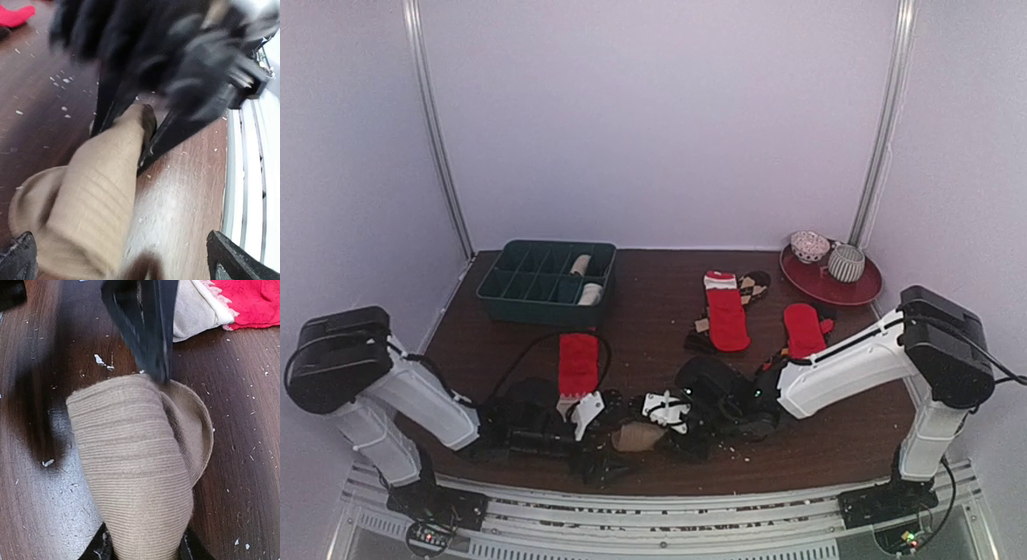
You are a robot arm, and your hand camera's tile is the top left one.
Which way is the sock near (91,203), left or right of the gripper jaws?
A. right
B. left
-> B
